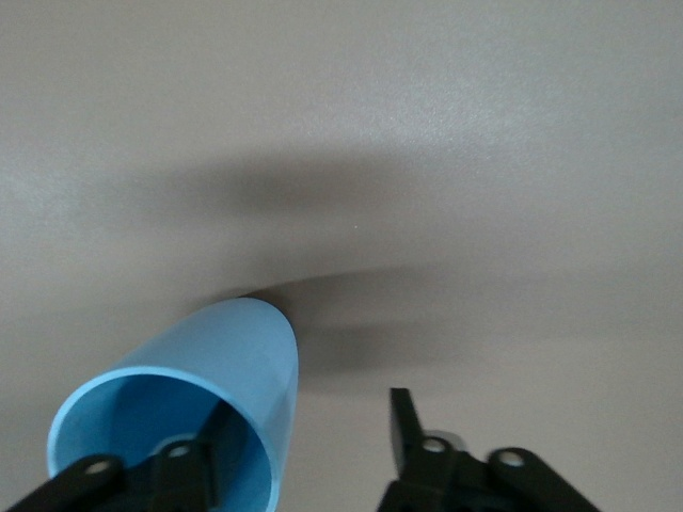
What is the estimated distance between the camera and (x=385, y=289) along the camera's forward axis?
8.92 inches

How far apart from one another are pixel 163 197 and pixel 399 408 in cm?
16.5

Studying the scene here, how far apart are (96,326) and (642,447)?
328mm

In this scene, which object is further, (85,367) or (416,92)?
(85,367)

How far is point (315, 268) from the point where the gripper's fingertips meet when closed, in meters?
0.083

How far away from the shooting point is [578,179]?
206 mm

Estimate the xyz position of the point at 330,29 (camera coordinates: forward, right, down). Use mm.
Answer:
(198, -7, -110)

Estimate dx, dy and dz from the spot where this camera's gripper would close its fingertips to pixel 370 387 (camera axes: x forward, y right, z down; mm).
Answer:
(77, 26, 16)

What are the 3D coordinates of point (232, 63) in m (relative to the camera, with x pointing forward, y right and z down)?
(0.204, -0.056, -0.097)

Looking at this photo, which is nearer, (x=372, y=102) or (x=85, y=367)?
(x=372, y=102)

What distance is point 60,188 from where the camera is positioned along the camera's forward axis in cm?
22.4

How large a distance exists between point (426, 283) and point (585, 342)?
0.310ft

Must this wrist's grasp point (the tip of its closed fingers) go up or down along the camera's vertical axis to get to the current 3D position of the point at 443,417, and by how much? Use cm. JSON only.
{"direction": "down", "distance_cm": 3.4}

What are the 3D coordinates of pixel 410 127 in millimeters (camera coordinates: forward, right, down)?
(206, 33, -65)

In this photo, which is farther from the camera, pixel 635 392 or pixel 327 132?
pixel 635 392

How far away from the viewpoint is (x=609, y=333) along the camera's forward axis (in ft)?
0.734

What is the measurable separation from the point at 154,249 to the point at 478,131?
0.184m

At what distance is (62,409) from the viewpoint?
0.135 m

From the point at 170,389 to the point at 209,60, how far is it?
166 millimetres

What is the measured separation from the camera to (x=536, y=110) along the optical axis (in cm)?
20.0

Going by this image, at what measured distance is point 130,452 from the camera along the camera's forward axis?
17.4 centimetres

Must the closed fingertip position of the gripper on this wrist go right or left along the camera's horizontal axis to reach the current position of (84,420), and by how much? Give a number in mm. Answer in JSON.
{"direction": "left", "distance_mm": 83}

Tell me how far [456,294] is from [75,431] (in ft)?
0.590

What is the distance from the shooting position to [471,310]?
0.226 meters

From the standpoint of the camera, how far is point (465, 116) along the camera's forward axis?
0.203 meters
